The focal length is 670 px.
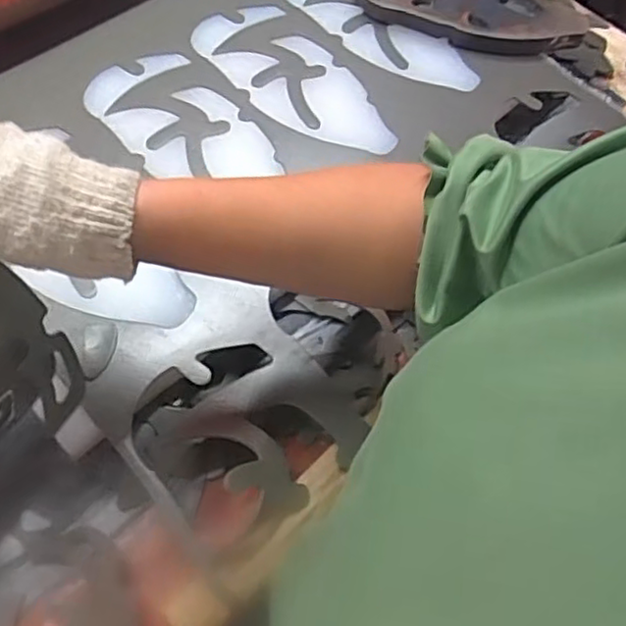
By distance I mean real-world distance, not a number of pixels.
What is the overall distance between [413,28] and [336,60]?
94 mm

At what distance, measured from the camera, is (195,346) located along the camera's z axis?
1.642ft

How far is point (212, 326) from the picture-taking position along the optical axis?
0.51m

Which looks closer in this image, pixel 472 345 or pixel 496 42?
pixel 472 345

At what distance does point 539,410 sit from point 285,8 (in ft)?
1.86

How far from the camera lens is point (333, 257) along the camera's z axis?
0.39m

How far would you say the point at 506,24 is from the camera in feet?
2.23

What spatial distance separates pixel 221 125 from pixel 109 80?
11.3 centimetres

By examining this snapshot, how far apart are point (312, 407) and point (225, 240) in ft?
0.57

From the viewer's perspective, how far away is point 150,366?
491 mm

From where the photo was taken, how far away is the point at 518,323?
308 mm

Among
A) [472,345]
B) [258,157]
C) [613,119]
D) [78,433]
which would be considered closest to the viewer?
[472,345]

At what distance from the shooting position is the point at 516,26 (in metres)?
0.68

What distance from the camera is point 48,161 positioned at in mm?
322

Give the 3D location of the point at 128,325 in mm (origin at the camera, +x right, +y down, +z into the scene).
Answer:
(-136, 8, 497)

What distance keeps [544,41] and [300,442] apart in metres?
0.49

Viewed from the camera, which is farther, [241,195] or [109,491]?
[109,491]

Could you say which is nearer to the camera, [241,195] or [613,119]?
[241,195]

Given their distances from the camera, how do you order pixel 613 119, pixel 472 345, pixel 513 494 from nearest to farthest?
pixel 513 494 → pixel 472 345 → pixel 613 119

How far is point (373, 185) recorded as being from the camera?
1.261ft

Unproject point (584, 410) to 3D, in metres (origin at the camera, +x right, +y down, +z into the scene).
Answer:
(0.099, 0.035, 0.252)

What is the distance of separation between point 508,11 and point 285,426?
509 millimetres

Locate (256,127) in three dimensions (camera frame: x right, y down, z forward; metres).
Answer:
(-0.052, -0.171, 0.604)
